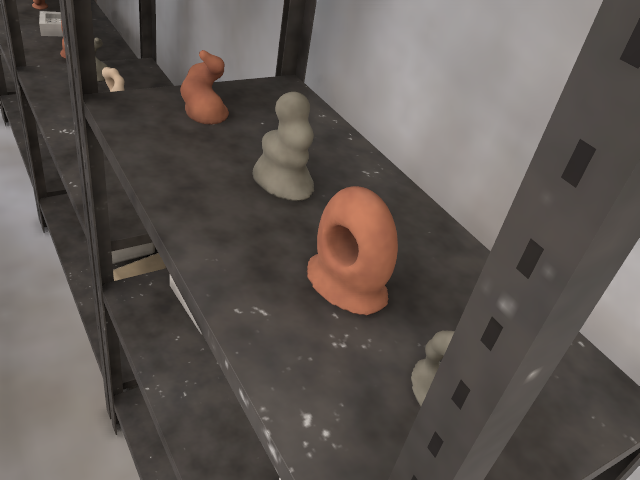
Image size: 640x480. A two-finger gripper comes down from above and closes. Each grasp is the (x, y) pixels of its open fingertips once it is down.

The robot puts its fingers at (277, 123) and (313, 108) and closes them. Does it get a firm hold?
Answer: Yes

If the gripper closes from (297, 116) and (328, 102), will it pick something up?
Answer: No

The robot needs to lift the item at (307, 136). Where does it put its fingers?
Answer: [[267, 108], [311, 123]]

